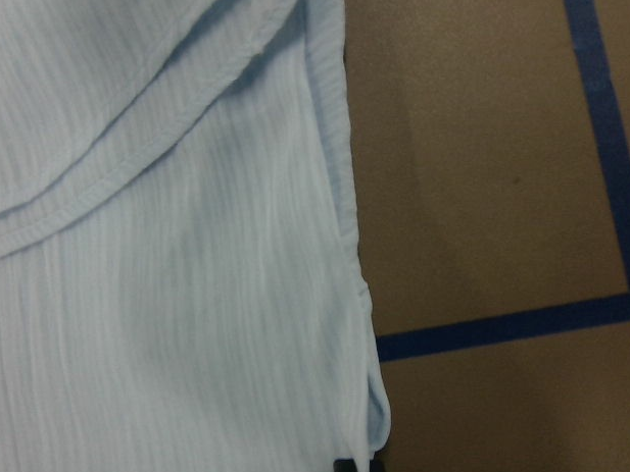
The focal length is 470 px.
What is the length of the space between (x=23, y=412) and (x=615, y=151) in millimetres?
251

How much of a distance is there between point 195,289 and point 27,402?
90 mm

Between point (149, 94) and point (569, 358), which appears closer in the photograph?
point (569, 358)

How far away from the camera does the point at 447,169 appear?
17.3 cm

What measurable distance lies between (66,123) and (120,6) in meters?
0.05

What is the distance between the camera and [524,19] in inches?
6.66

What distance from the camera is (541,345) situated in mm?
168

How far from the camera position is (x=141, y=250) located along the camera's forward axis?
0.19 metres

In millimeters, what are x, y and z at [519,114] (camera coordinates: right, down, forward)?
(74, -44, 169)

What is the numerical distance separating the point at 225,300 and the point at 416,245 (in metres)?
0.07

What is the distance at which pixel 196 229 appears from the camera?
0.606 feet

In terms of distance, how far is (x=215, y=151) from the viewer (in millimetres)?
183

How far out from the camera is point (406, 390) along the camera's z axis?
0.575 ft

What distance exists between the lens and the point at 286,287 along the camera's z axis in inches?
6.80

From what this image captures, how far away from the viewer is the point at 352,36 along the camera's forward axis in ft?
0.59

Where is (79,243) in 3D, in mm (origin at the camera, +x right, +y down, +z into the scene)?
(-98, 3, 197)

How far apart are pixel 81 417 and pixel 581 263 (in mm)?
201

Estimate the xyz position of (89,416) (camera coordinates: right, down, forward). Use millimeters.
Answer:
(-91, 73, 192)

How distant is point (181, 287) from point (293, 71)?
3.67 inches

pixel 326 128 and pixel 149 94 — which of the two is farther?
pixel 149 94
